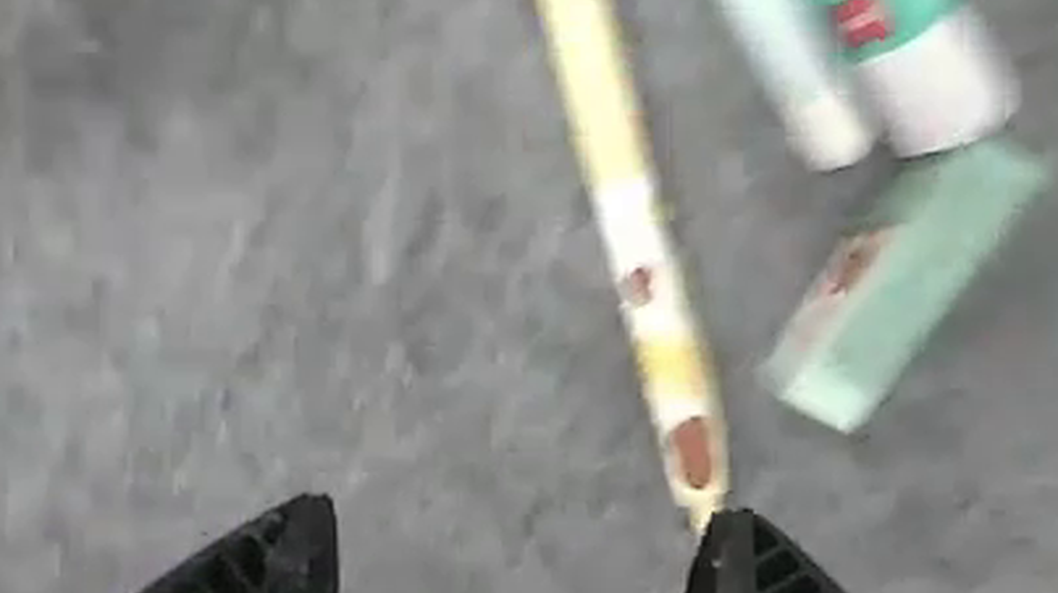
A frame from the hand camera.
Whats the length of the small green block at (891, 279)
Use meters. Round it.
Approximately 0.06 m.
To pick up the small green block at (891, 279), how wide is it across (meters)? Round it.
Best guess: 0.02 m.
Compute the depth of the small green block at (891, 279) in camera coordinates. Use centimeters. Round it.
22 cm, roughly.
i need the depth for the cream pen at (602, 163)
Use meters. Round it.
Estimated at 0.23 m.
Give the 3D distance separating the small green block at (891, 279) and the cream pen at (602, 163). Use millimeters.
Just about 58 mm.
